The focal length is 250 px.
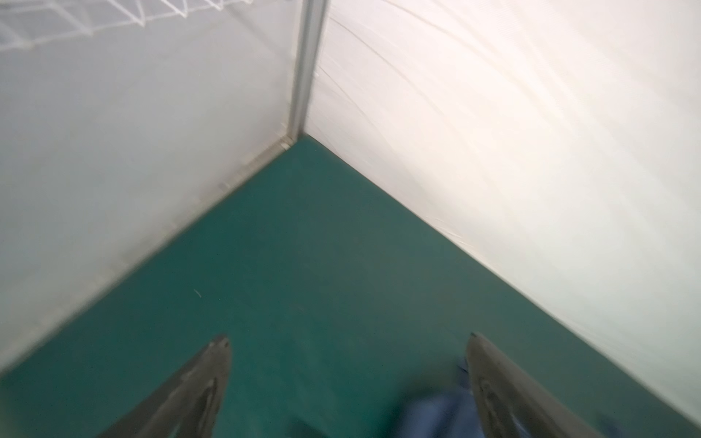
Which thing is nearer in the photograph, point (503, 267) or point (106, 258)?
point (106, 258)

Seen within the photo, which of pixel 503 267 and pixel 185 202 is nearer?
pixel 185 202

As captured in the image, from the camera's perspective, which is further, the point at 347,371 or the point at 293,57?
the point at 293,57

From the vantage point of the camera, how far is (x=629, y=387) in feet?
1.42

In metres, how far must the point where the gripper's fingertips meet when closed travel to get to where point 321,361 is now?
0.26

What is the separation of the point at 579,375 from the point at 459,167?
39.4 cm

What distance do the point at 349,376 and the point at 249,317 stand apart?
14.6 cm

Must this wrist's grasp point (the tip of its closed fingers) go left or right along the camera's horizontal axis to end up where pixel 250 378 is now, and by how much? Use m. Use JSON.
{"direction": "left", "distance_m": 0.111}

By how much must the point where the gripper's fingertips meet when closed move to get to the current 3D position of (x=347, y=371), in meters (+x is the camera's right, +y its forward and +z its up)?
(0.002, 0.221, -0.139)

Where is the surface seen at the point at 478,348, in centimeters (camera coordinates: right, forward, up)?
(4.7, 8.7, -4.5)

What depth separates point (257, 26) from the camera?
0.970 feet

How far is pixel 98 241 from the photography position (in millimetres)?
265

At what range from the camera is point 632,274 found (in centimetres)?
34.1

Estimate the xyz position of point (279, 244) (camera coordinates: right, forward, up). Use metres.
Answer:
(-0.104, 0.375, -0.045)

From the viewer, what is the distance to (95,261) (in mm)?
275

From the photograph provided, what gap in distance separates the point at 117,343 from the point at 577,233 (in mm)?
588

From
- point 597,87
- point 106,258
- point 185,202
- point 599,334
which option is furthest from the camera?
point 599,334

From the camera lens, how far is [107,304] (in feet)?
0.92

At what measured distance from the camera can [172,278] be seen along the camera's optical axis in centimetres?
31.1

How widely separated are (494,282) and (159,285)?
53.7cm

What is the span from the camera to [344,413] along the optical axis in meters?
0.29

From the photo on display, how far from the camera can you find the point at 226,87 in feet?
1.00

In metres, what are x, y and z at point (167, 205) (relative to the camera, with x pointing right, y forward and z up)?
(-0.236, 0.321, 0.010)

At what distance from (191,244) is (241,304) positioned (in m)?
0.11

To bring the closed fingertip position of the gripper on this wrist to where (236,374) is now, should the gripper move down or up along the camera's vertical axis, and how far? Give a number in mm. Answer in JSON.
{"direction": "down", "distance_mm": 122}

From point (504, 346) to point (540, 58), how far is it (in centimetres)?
38.8

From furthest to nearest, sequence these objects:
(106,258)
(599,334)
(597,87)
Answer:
(599,334) > (106,258) > (597,87)
